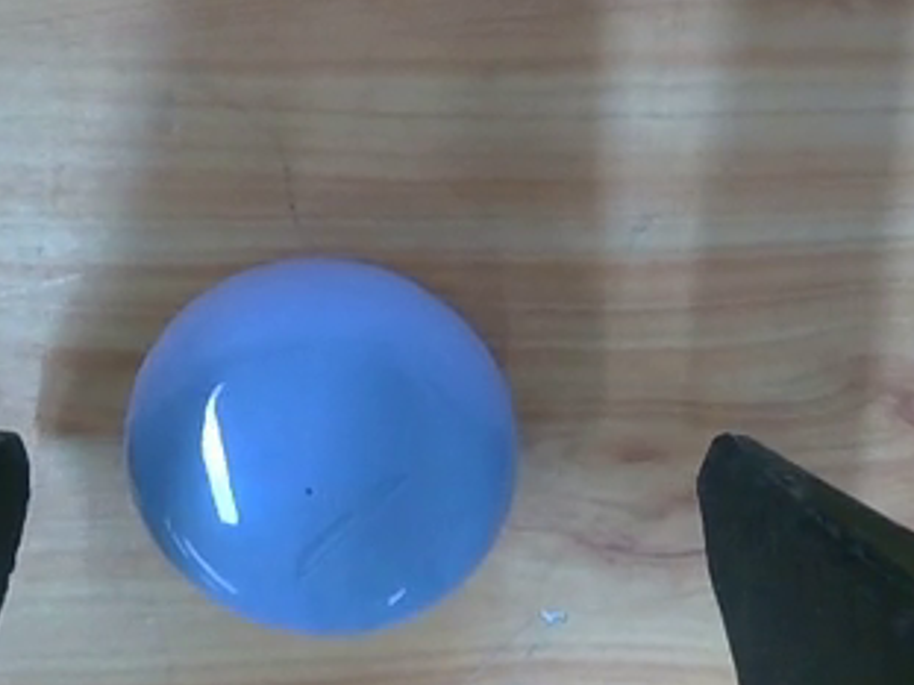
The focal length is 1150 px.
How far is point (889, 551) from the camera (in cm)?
10.3
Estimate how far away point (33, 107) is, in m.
0.144
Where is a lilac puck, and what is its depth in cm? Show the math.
Pixel: (321, 413)
Edges: (127, 446), (518, 446)
Size in the image = 518 − 127 = 391 px
Real size ≈ 4.8 cm
Distance = focal length × real size ÷ size in the image = 1150 × 4.8 ÷ 391 = 14.1 cm
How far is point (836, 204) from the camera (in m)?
0.144
